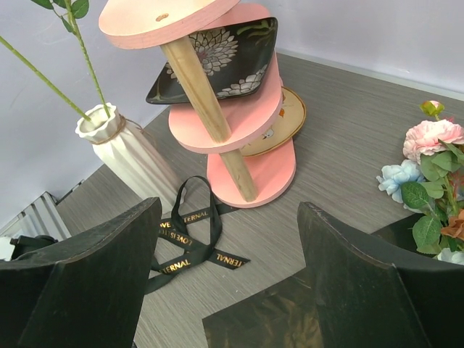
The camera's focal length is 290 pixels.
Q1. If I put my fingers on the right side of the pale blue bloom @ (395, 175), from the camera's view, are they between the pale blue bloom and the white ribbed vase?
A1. no

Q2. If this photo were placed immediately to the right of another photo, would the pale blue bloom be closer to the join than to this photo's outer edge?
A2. no

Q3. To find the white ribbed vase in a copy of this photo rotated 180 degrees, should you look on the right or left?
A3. right

